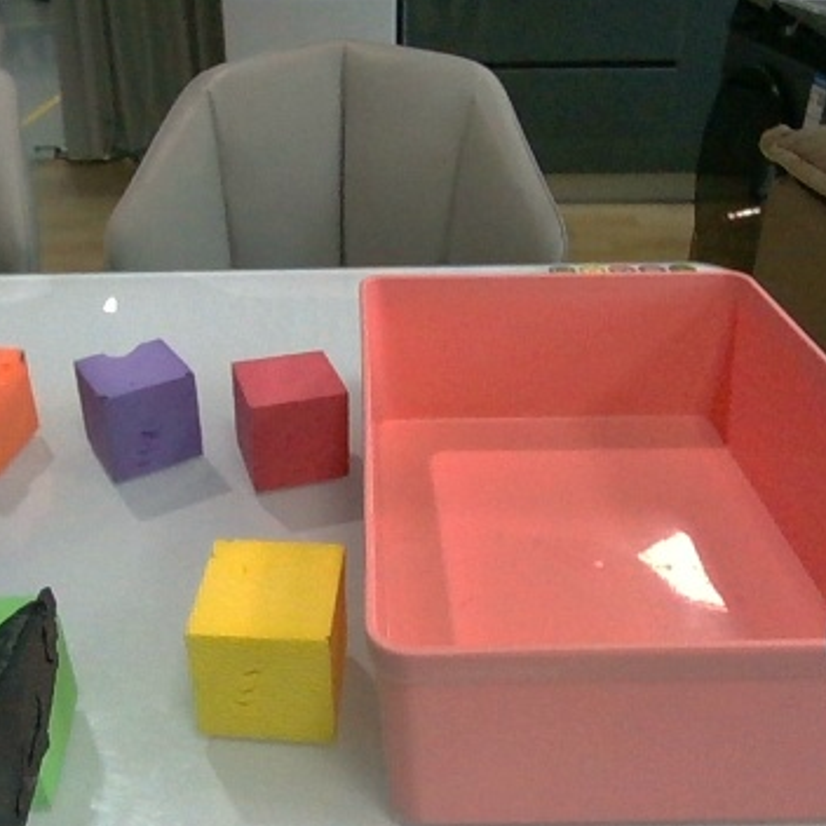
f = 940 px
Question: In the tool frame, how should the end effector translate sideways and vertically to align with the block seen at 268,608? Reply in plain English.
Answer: The sideways and vertical offset from the gripper's axis to the block seen at 268,608 is 3.4 centimeters left and 20.1 centimeters down.

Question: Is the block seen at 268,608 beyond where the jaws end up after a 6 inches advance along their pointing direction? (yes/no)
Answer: yes

